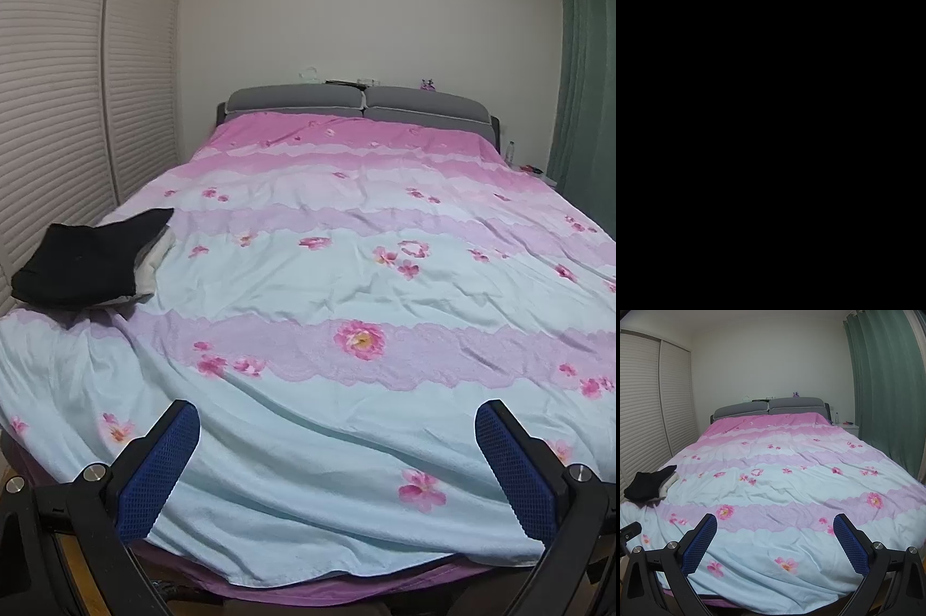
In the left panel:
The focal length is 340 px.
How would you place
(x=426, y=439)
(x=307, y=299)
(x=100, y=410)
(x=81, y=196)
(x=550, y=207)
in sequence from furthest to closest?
(x=81, y=196), (x=550, y=207), (x=307, y=299), (x=100, y=410), (x=426, y=439)

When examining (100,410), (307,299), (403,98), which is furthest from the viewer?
(403,98)

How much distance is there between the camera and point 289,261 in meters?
0.589

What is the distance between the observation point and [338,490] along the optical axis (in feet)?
0.892

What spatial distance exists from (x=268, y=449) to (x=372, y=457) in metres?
0.101

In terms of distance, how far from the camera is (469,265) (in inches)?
22.31

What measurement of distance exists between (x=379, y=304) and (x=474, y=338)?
16.4 cm

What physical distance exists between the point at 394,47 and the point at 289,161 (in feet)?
4.945

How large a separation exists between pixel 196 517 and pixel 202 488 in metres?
0.032

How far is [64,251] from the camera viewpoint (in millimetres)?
542

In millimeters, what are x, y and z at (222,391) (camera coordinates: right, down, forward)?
(-102, 97, 372)

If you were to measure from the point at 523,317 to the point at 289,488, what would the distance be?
0.472 metres

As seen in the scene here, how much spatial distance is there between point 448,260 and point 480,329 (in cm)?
15.7

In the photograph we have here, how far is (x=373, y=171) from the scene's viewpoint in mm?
1022

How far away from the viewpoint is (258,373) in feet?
1.334

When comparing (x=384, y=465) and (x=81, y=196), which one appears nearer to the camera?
(x=384, y=465)

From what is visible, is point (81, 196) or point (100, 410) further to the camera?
point (81, 196)

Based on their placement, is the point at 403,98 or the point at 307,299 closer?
the point at 307,299

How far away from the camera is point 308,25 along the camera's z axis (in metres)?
1.676

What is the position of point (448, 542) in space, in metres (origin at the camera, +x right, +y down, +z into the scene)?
(0.118, 0.208, 0.219)

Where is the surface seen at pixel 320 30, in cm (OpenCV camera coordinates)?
(4.1, -190.1, 169.4)

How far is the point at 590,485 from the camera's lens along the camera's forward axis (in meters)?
0.051

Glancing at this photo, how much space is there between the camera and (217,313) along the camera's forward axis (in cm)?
51.8
